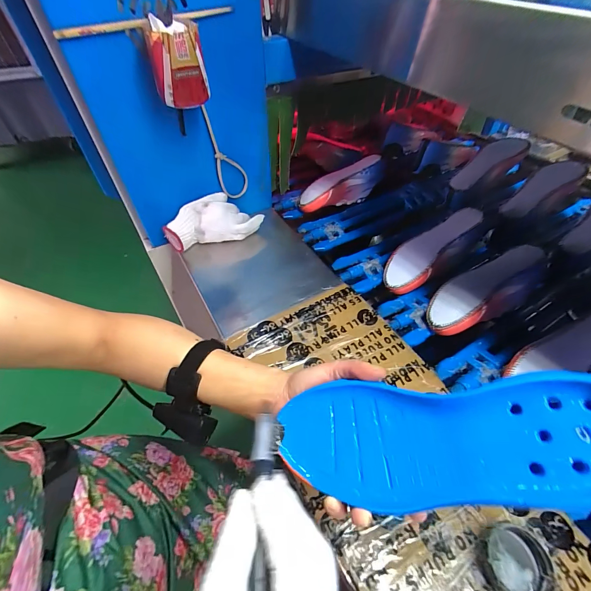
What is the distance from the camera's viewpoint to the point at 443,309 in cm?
51.8

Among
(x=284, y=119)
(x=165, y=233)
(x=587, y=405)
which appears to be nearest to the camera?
(x=587, y=405)

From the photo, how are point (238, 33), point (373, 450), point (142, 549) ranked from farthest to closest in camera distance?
point (238, 33) > point (142, 549) > point (373, 450)

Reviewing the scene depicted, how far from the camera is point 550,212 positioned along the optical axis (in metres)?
0.693

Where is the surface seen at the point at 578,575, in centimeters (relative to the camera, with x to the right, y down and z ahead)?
(28.6, 28.3, 30.8)

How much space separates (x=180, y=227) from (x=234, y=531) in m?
0.510

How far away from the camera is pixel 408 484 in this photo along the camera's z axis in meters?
0.228

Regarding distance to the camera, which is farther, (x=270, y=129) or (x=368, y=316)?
(x=270, y=129)

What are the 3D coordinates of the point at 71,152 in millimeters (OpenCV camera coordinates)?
(-1583, -1012, 2151)

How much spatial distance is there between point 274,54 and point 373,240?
1.268 feet

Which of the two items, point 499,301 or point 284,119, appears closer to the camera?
point 499,301

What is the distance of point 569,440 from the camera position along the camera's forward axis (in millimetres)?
195

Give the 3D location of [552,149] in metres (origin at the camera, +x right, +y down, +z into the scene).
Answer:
(0.757, -0.430, 0.896)

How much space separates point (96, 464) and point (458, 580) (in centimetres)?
40.0

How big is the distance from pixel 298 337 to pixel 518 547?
0.345 metres

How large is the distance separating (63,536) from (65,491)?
0.034 m

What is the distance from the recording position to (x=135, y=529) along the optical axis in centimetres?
30.4

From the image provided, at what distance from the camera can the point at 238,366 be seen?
0.329 meters

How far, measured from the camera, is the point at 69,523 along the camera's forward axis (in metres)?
0.261

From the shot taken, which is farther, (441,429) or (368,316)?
(368,316)

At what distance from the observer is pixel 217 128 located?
60.4 cm

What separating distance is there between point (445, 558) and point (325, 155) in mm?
787

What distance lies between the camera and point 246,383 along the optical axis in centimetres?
31.9
